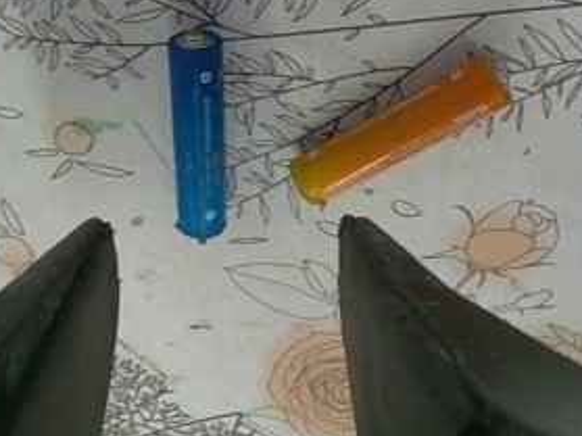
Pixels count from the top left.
Query: Would you say the spot at (x=322, y=42) or the spot at (x=172, y=286) is farther from the camera? Answer in a sentence.
Result: Of the spot at (x=322, y=42) and the spot at (x=172, y=286), the one with the larger depth is the spot at (x=172, y=286).
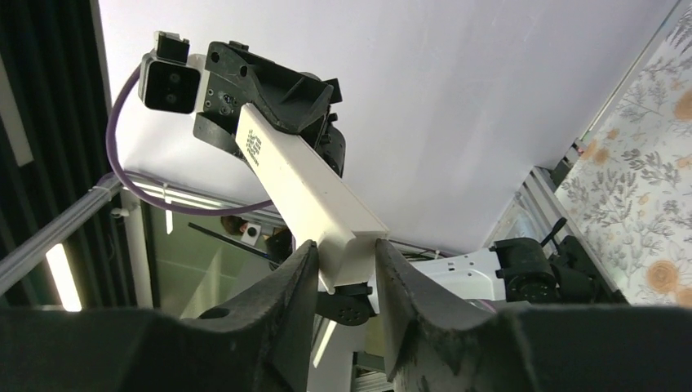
Query: Would you say the spot at (x=302, y=35) or the spot at (x=293, y=141) is farther from the camera? Answer in a sentence.
Result: Of the spot at (x=302, y=35) and the spot at (x=293, y=141), the one with the larger depth is the spot at (x=302, y=35).
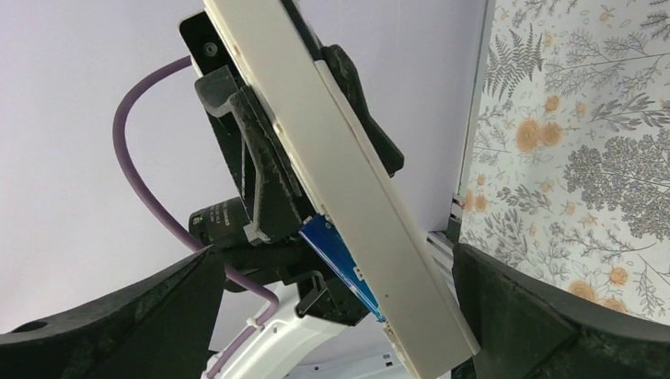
Query: Would you say the spot at (x=636, y=50) or the spot at (x=42, y=114) is farther from the camera? Answer in a sentence.
Result: Of the spot at (x=636, y=50) and the spot at (x=42, y=114), the one with the larger depth is the spot at (x=42, y=114).
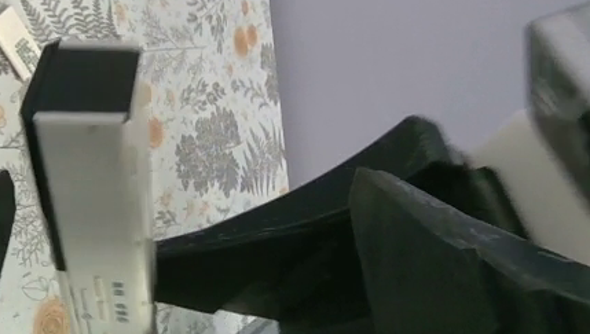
Query: Would you say the spot at (x=571, y=201) or the spot at (x=101, y=30) is farther from the camera? Answer in a sentence.
Result: Of the spot at (x=571, y=201) and the spot at (x=101, y=30), the one with the larger depth is the spot at (x=101, y=30).
